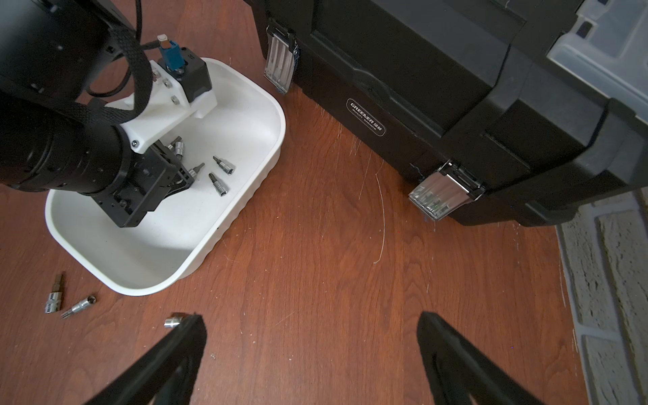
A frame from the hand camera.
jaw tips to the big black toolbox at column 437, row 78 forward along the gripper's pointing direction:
14.3 cm.
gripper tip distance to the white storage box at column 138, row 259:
26.4 cm.
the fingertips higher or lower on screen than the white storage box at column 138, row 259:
Lower.
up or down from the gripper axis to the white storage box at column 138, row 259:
Down.
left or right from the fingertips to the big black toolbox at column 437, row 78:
Right.
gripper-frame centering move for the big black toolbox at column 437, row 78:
9.8 cm right, 8.8 cm up.
